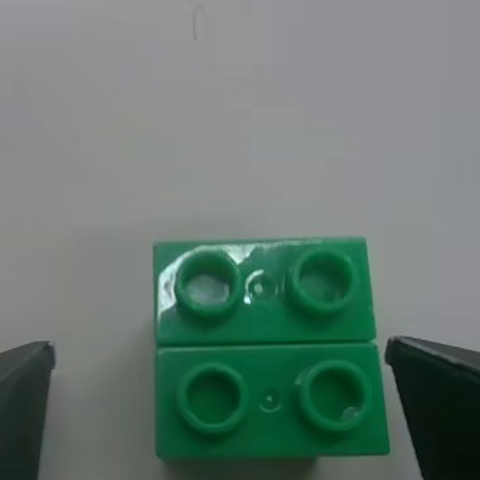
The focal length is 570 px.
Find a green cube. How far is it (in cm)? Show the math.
Pixel: (267, 371)
Opposite edges: (157, 352), (374, 346)
Apparent size = √((374 - 157)² + (352 - 346)²) = 217 px
Physical size ≈ 3.3 cm
Depth = focal length × physical size / apparent size = 570 × 3.3 / 217 = 8.7 cm
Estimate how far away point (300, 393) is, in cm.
8.1
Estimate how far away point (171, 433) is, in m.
0.083
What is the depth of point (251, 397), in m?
0.084
